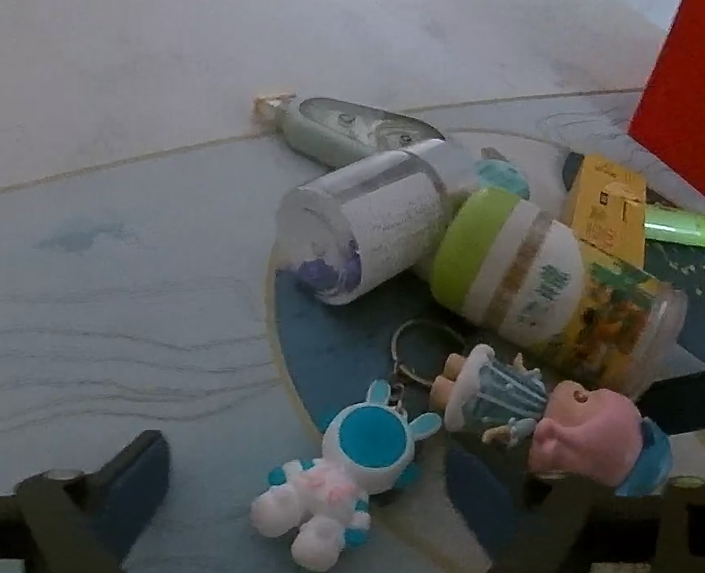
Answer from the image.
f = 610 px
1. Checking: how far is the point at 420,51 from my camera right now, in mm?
Approximately 378 millimetres
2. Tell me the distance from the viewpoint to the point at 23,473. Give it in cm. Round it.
Approximately 16 centimetres
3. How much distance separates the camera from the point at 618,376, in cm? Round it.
Approximately 18 centimetres
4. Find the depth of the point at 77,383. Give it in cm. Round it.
Approximately 18 centimetres
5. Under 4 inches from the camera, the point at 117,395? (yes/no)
No
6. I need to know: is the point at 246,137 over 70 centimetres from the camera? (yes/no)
No
